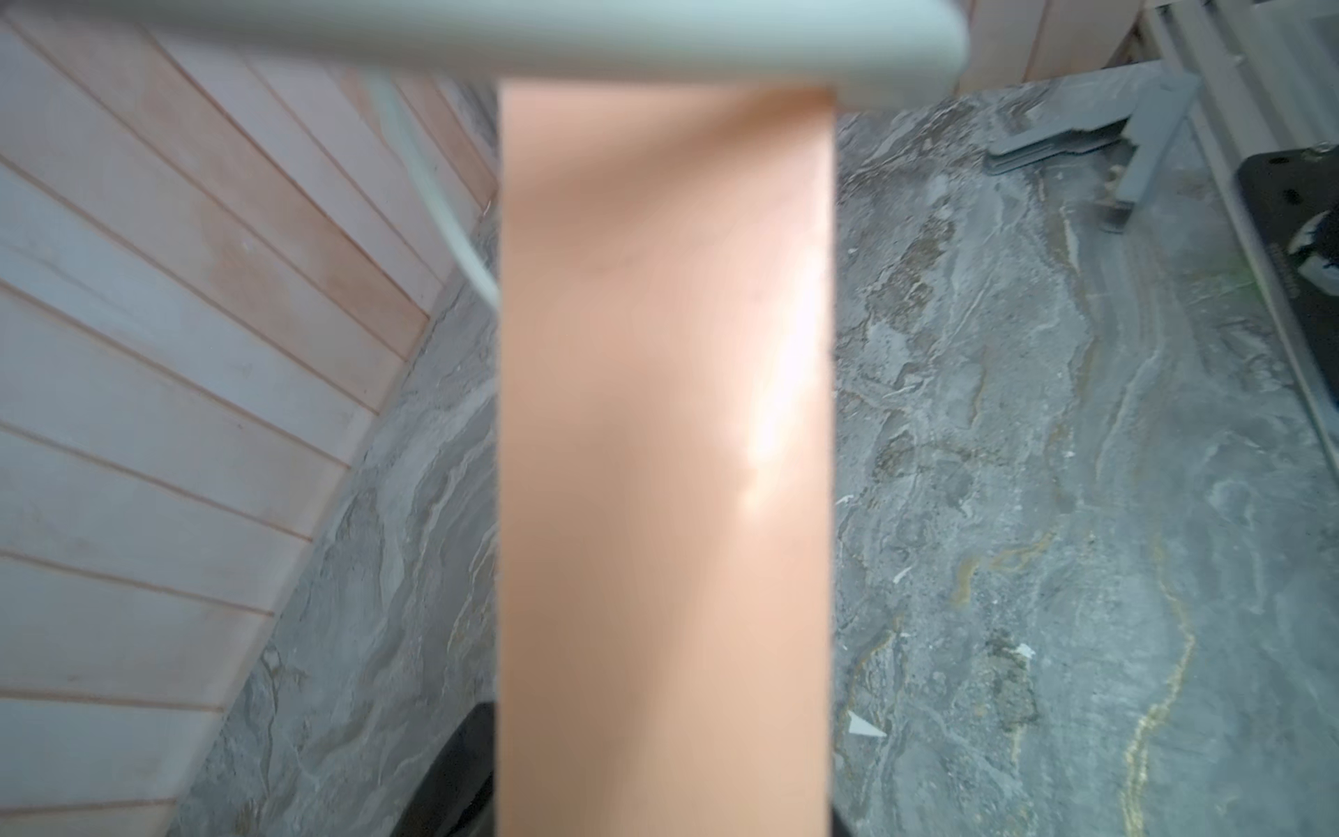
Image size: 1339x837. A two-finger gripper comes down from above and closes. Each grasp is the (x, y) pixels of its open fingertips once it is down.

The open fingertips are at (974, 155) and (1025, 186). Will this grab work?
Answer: No

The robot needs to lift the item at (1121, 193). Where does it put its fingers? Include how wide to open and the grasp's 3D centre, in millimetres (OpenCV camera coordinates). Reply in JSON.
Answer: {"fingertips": [[1091, 152], [1203, 141]], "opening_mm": 65, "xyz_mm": [379, -204, 363]}

